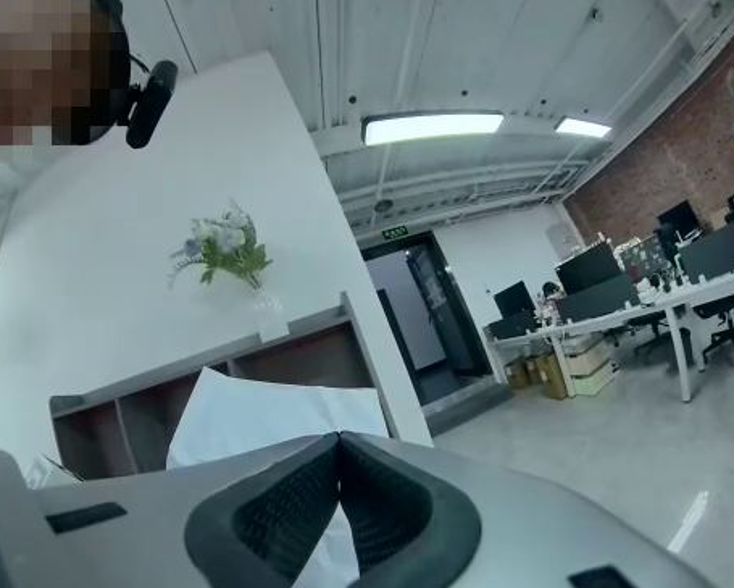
Operator: Along the viewing direction, how far away is the spot at (x=437, y=254) (m)?
Robot: 3.68 m
Operator: Roughly how far is the spot at (x=552, y=406) from the spot at (x=154, y=346) in the actual scene (m)?
Robot: 3.09 m
Operator: How much distance lies between the spot at (x=458, y=291) and the spot at (x=379, y=281), point to point (m)?
Robot: 1.18 m
Operator: Please give distance of the spot at (x=399, y=401) from the spot at (x=508, y=461). In m, please.
Robot: 1.82 m
